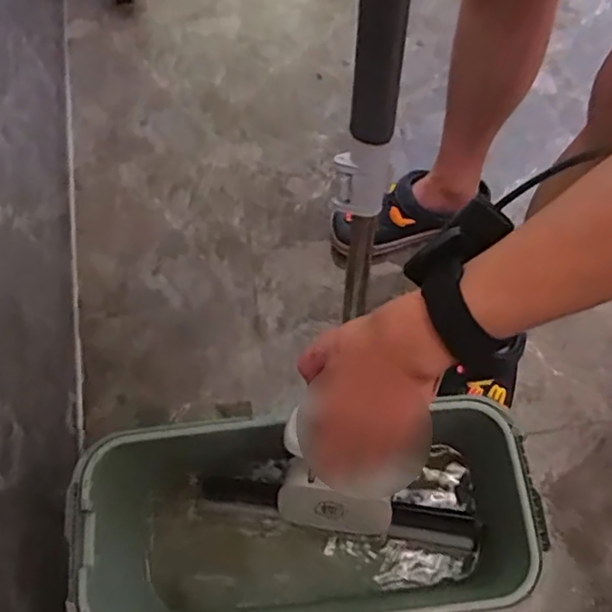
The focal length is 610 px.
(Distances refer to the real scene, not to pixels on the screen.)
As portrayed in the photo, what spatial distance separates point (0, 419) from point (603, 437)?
846 mm

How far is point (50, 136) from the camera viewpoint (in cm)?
109.8

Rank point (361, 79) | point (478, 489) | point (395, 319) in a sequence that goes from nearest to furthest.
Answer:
point (395, 319) < point (361, 79) < point (478, 489)

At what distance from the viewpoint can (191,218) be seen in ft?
3.56

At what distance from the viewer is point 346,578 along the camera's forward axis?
0.80 m

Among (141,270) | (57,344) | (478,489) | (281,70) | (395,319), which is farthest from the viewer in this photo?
(281,70)

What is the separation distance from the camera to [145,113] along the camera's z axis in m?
1.20

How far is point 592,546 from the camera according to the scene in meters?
0.82

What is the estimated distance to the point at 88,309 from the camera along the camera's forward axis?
3.430ft

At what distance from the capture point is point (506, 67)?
28.25 inches

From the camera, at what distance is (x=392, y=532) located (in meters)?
0.86

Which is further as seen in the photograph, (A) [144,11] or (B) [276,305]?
(A) [144,11]

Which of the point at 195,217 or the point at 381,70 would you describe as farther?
the point at 195,217

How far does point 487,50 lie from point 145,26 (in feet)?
2.78

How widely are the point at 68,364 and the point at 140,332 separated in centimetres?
12.0

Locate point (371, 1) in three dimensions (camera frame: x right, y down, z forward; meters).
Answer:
(0.041, -0.191, 0.394)

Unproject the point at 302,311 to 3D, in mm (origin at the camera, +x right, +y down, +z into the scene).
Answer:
(-5, 9, 1008)

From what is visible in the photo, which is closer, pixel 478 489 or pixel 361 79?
pixel 361 79

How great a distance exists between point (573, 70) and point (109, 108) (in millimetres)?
900

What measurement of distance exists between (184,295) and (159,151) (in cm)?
30.2

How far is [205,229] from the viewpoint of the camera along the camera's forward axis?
1.08 m

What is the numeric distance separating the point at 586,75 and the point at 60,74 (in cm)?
99.9

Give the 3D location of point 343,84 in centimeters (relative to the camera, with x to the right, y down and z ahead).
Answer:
(7.2, -42.0, 118.8)
